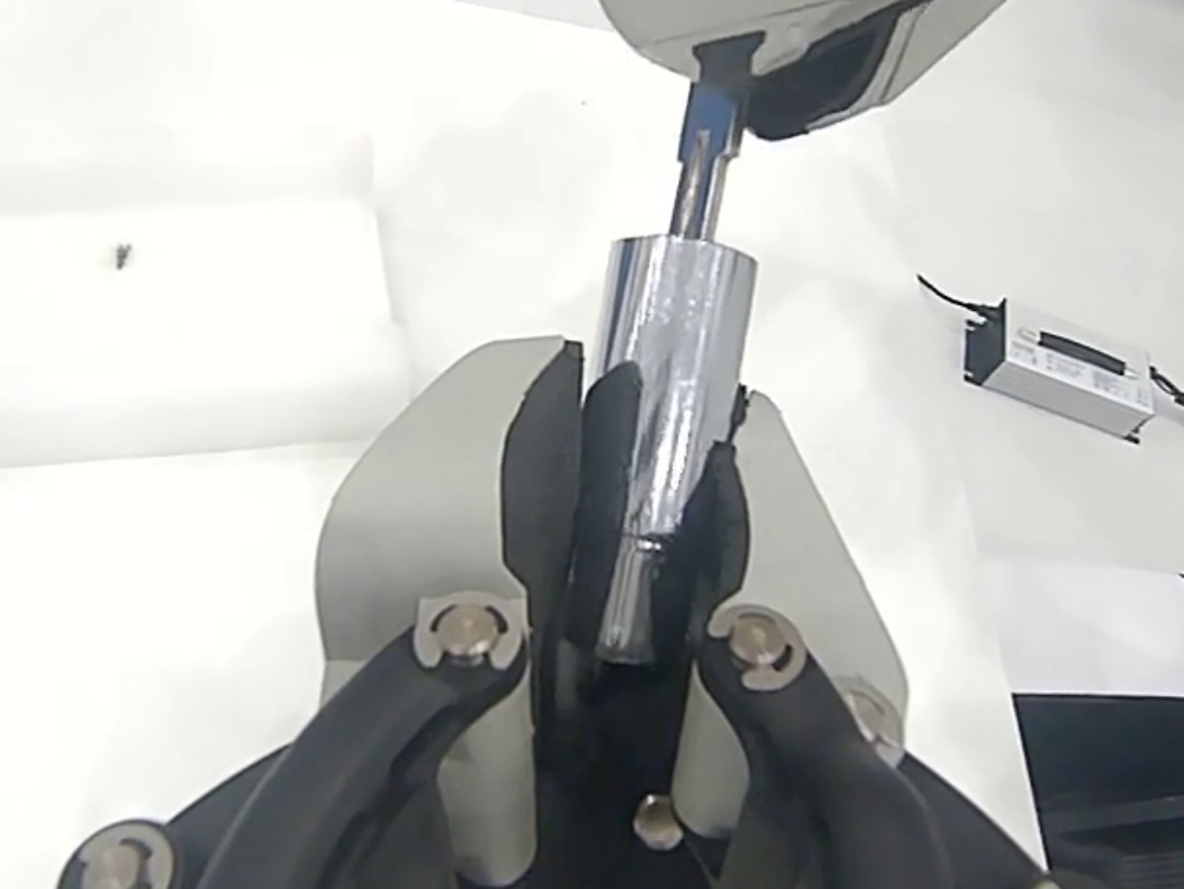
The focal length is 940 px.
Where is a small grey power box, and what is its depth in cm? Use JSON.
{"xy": [1062, 366], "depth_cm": 138.8}
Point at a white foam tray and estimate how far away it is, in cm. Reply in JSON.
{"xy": [88, 312], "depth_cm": 43.5}
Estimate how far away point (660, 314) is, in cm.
10.9
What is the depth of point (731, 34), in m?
0.09
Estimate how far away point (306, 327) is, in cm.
45.6
